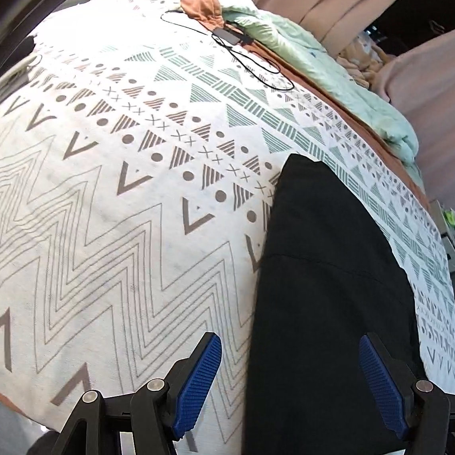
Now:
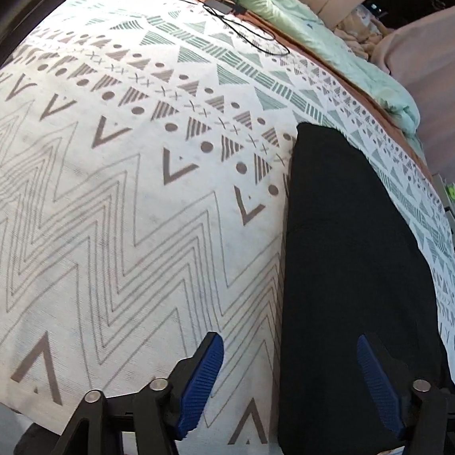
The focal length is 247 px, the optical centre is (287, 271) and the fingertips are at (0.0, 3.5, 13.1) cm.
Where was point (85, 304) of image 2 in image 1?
[121, 340]
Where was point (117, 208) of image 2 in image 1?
[145, 255]
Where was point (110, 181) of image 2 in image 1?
[137, 229]
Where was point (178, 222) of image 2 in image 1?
[198, 270]
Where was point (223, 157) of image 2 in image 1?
[235, 206]
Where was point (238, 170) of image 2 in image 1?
[249, 218]
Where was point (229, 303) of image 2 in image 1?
[242, 341]
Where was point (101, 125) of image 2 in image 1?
[123, 171]
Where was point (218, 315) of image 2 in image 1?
[233, 351]
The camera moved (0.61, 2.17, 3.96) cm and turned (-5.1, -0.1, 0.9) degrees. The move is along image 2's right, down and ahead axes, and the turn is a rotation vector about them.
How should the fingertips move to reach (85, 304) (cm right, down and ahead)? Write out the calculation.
Same point in image 1: (121, 340)
Lens distortion: too large to triangulate
Estimated depth ≈ 13.3 cm
Right of the camera ≈ -14.6 cm
Down from the camera ≈ 2.4 cm
From the fingertips = (right, down, depth) − fingertips = (-14.6, 2.4, 13.3) − (0.0, 3.5, 13.1) = (-14.6, -1.1, 0.2) cm
Between the fingers? no
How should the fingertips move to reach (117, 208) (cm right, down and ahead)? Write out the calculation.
Same point in image 1: (145, 255)
Lens distortion: too large to triangulate
Estimated depth ≈ 16.6 cm
Right of the camera ≈ -14.3 cm
Down from the camera ≈ -5.3 cm
From the fingertips = (right, down, depth) − fingertips = (-14.3, -5.3, 16.6) − (0.0, 3.5, 13.1) = (-14.3, -8.8, 3.5) cm
Between the fingers? no
